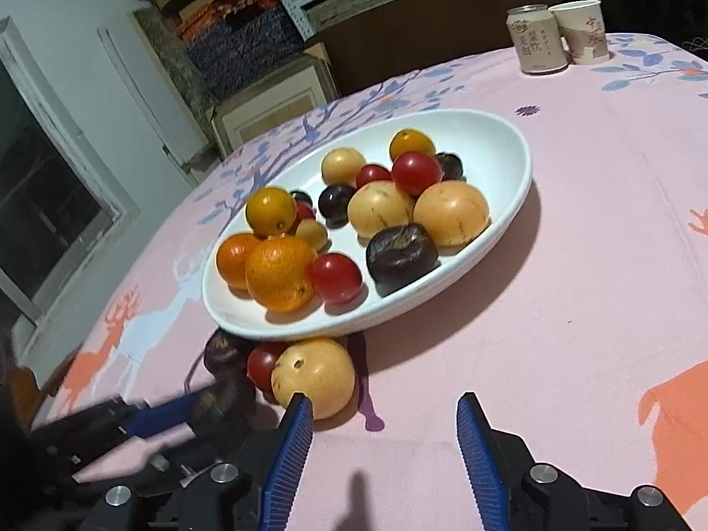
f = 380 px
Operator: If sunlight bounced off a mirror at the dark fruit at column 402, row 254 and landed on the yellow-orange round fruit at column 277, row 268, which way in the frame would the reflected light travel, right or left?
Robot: left
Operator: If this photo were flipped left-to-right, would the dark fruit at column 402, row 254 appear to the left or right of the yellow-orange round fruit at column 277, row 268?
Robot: left
